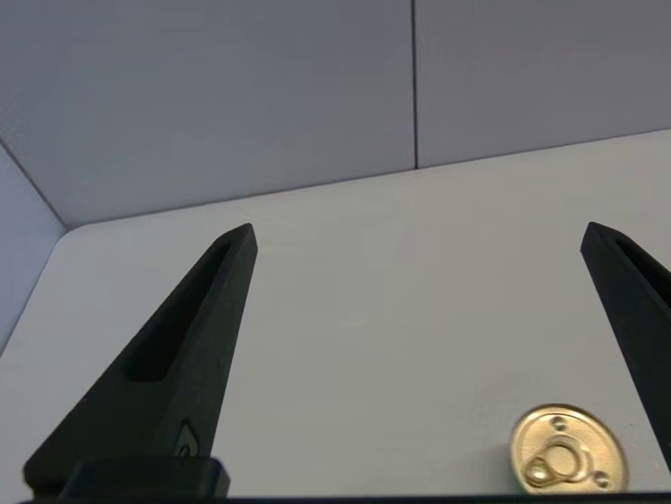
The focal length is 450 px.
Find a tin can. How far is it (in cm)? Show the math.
Position in the image: (569, 460)
Endpoints: (510, 449), (621, 449)
Size in the image = 621 - 510 = 111 px
Real size: about 6.5 cm
Distance = focal length * real size / size in the image = 450 * 6.5 / 111 = 26.4 cm
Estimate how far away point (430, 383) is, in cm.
34.8
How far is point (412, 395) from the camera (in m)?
0.341
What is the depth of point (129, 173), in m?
0.480
